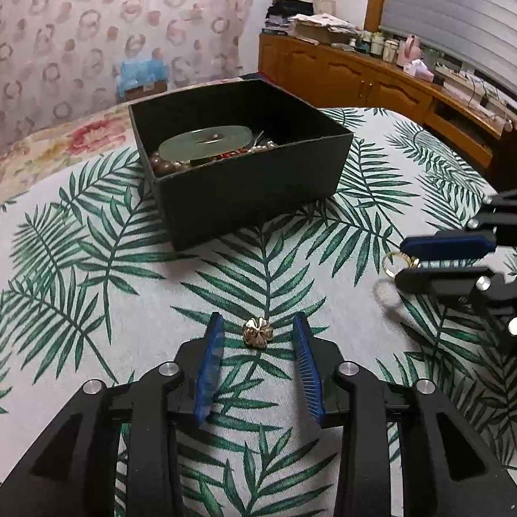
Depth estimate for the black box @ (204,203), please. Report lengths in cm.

The camera is 13.4 cm from the black box @ (204,203).

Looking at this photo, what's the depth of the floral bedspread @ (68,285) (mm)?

I'd say 134 mm.

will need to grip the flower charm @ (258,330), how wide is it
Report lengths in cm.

1.5 cm

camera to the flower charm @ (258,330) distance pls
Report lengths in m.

I'd estimate 0.124 m.

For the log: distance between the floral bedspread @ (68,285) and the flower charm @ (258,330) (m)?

approx 0.125 m

